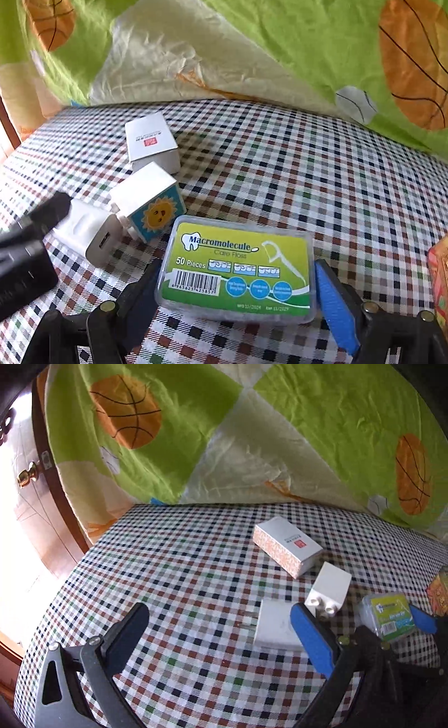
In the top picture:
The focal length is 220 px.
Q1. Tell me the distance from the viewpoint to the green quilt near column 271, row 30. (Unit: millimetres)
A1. 183 mm

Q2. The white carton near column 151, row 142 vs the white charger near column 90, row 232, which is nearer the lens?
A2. the white charger

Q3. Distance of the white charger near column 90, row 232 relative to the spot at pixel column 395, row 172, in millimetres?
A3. 286 mm

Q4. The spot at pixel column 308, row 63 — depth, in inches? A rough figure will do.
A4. 8 in

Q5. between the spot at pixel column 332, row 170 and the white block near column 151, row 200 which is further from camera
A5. the spot at pixel column 332, row 170

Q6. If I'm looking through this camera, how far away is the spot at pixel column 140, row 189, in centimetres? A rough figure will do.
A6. 13 cm

